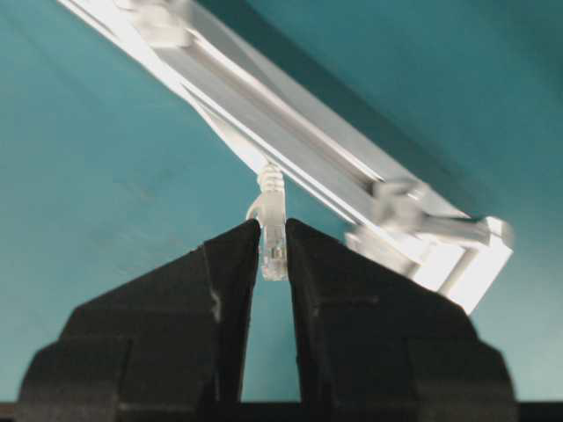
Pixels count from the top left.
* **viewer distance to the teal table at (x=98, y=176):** 9.9 inches
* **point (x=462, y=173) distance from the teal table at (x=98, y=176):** 6.7 inches
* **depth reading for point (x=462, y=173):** 10.8 inches
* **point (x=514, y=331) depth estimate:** 11.0 inches
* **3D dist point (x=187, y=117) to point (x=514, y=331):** 7.4 inches
